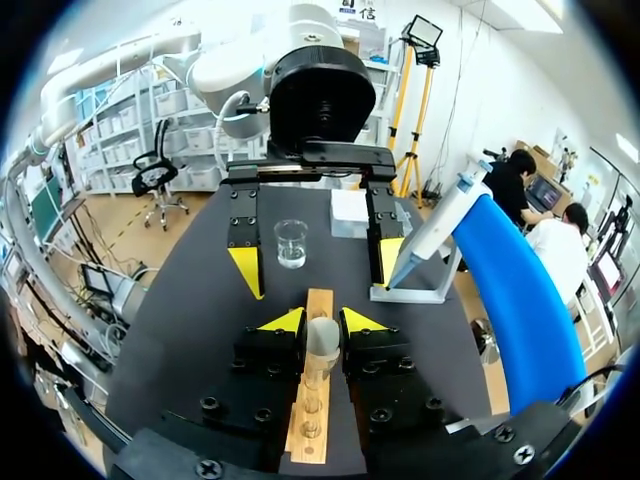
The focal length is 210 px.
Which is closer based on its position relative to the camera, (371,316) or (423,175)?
(371,316)

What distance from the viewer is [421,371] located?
0.884 feet

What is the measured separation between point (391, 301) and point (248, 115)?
0.410 metres

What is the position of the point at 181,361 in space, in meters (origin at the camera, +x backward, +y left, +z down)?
(-0.243, 0.238, 0.213)

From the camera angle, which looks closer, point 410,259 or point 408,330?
point 410,259

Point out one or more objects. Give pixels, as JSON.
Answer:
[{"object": "test tube", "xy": [322, 345]}]

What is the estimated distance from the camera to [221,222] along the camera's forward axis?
1.743 ft

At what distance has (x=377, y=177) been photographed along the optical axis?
0.160m

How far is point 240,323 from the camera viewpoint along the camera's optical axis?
12.75 inches

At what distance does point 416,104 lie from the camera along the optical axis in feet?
5.801

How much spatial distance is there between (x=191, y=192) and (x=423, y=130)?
2730mm

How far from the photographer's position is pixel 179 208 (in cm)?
181.6

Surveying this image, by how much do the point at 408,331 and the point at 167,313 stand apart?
1.506 feet

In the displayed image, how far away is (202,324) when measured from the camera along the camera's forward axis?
307 mm

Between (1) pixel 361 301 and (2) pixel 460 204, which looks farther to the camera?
(1) pixel 361 301

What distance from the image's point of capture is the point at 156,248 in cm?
137.7

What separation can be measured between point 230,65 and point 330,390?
469 mm

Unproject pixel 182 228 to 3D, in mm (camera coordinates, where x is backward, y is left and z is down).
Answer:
(-1596, 1276, -45)
